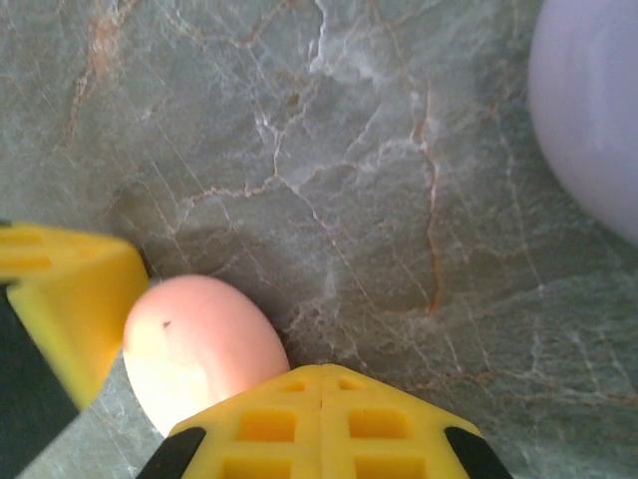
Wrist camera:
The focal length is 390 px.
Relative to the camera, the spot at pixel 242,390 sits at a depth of 81 millimeters.
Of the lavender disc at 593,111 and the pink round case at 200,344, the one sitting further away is the pink round case.
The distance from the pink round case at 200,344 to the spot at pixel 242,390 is 13 millimeters.
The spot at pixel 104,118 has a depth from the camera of 106 millimeters.
